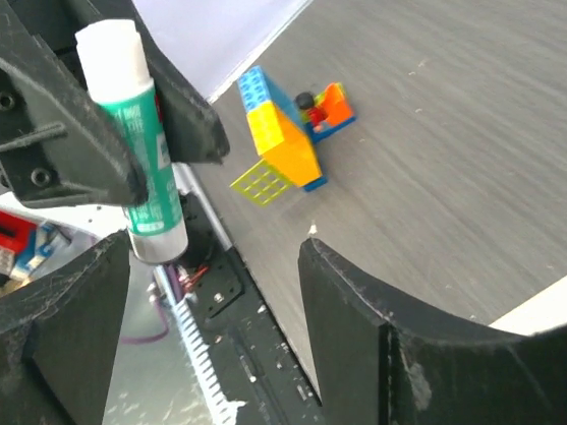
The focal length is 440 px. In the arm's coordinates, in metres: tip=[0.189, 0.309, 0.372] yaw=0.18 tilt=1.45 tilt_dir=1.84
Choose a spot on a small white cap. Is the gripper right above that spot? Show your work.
Small white cap: pixel (111, 54)
Going straight down, the gripper lands at: (212, 245)
Gap right in the picture ≈ 0.011 m, after correcting for the viewing angle (in raw pixels, the point is left of the landing spot)
Gap up in the picture ≈ 0.031 m
Picture right, in the arm's axes = (cos(yaw), sin(yaw)) = (cos(0.18), sin(0.18)) = (0.984, 0.179)
Picture up, in the arm's axes = (-sin(yaw), cos(yaw)) = (-0.179, 0.984)
Move = gap right × picture right + gap up × picture up = 0.011 × (0.984, 0.179) + 0.031 × (-0.179, 0.984) = (0.005, 0.032) m
Target = tip + move = (0.189, 0.309) + (0.005, 0.032) = (0.194, 0.341) m
Distance to move = √(0.005² + 0.032²) = 0.032 m
Lined up (within 0.02 m)? 0.032 ≥ 0.02, so no
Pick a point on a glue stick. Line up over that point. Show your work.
Glue stick: pixel (120, 82)
Going straight down, the gripper lands at: (212, 245)
Gap right in the picture ≈ 0.009 m, after correcting for the viewing angle (in raw pixels, the point is left of the landing spot)
Gap up in the picture ≈ 0.026 m
Picture right, in the arm's axes = (cos(yaw), sin(yaw)) = (cos(0.18), sin(0.18)) = (0.984, 0.179)
Picture up, in the arm's axes = (-sin(yaw), cos(yaw)) = (-0.179, 0.984)
Move = gap right × picture right + gap up × picture up = 0.009 × (0.984, 0.179) + 0.026 × (-0.179, 0.984) = (0.004, 0.027) m
Target = tip + move = (0.189, 0.309) + (0.004, 0.027) = (0.193, 0.336) m
Distance to move = √(0.004² + 0.027²) = 0.027 m
Already lined up (within 0.02 m)? 0.027 ≥ 0.02, so no
